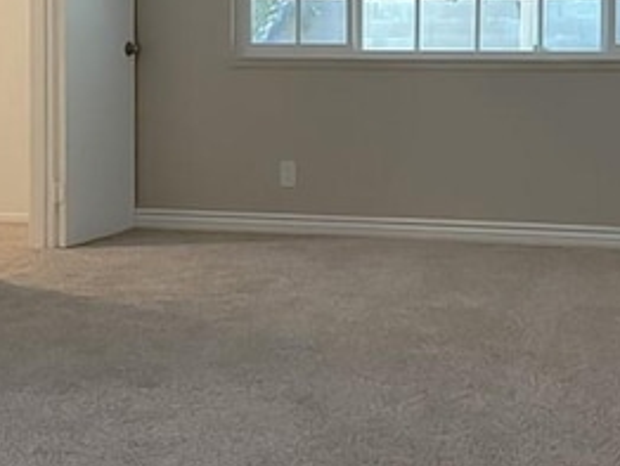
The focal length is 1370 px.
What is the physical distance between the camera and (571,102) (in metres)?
5.99

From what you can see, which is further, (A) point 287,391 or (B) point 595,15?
(B) point 595,15

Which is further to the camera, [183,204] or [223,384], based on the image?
[183,204]

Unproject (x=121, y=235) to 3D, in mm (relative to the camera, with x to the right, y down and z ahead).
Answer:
(-867, 10, 6289)

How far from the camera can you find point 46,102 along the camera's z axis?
580cm

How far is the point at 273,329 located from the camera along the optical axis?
13.7 feet

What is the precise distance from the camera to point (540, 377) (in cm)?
360

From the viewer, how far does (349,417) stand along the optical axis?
10.5 feet

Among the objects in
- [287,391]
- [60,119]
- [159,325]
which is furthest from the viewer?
[60,119]

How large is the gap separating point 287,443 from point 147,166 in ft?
12.3

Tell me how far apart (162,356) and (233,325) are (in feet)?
1.51

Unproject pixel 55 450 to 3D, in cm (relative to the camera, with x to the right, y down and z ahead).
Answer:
(-54, 46, 292)

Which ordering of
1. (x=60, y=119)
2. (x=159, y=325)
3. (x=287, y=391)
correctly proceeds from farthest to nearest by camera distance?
1. (x=60, y=119)
2. (x=159, y=325)
3. (x=287, y=391)

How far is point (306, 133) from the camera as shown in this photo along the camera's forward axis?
637 centimetres

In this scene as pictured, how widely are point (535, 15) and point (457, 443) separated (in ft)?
11.2

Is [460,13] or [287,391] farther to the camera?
[460,13]

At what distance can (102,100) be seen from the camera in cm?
617

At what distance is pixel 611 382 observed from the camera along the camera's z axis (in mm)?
3545

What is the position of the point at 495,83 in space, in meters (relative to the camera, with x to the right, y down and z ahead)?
(0.83, -0.66, 6.07)

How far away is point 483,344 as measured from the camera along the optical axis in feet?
13.1

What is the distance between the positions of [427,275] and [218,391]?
1.91 m

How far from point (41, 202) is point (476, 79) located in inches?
78.5

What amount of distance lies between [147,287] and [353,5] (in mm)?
1998
